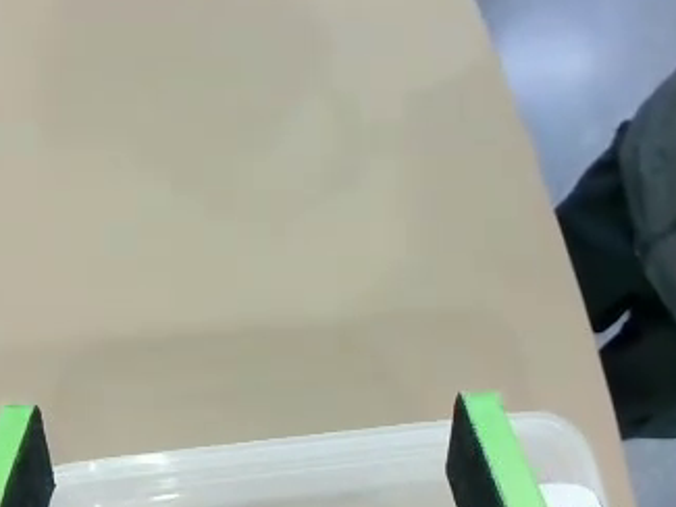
Relative to the camera, point <100, 399> sits at a depth of 0.50 metres.
Point <454, 377> is at a depth of 0.54 metres.
The z-distance from the camera to point <552, 294> is 0.58 metres.
Given point <142, 279> and point <211, 460>, the farther one from the lens is point <142, 279>.
